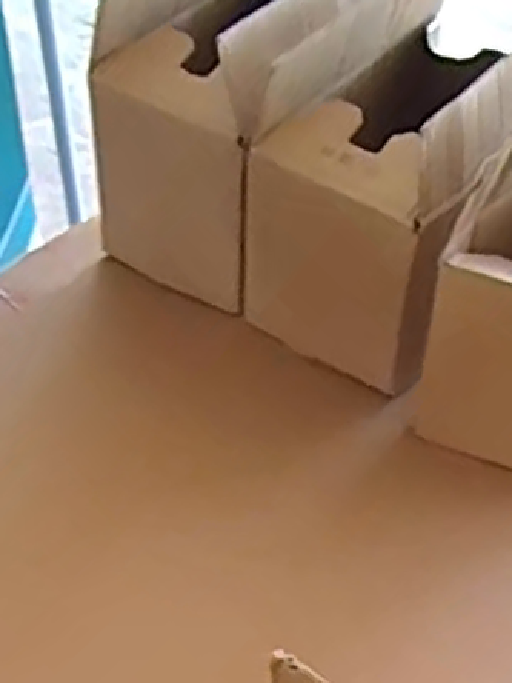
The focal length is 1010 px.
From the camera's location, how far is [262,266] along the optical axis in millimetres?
735

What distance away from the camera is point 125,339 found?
756mm

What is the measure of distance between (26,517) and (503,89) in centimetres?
40.2

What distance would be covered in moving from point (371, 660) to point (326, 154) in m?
0.32

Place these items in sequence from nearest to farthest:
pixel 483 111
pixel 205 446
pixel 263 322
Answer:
pixel 483 111 → pixel 205 446 → pixel 263 322

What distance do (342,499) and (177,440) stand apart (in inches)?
4.71

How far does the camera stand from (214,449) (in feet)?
2.26

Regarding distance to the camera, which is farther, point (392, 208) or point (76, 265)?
point (76, 265)

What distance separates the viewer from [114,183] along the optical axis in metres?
0.77

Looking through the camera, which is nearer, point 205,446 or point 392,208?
point 392,208

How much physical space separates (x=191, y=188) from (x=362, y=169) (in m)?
0.17

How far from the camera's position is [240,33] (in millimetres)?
643

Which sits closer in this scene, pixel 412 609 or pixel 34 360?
pixel 412 609

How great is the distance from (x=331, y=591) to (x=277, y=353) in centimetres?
19.7

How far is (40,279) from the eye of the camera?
799mm

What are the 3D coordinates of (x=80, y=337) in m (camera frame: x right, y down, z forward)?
(-0.131, -0.002, 0.761)

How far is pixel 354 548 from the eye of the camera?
650 mm

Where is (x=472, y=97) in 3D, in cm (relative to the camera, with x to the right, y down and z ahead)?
(12.6, -14.1, 60.1)

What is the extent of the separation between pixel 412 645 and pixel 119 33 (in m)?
0.45

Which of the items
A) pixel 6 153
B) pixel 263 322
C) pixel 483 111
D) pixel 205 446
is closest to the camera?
pixel 483 111

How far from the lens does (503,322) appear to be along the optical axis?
616 mm

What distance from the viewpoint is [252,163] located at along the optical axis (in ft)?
2.19

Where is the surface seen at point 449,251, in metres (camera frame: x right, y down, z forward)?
(0.114, -0.053, 0.600)
